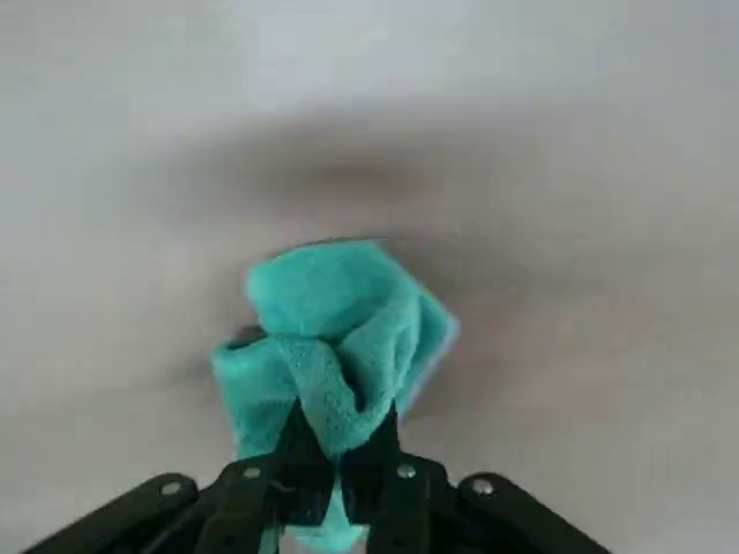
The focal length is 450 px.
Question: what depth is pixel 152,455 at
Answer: 20.4 cm, roughly.

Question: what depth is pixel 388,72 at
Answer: 14.8 cm, roughly.

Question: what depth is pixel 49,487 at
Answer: 20.9 cm, roughly.

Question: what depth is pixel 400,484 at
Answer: 9.7 cm, roughly.

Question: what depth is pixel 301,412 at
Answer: 13.0 cm, roughly.

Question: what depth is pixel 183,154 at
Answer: 15.4 cm, roughly.

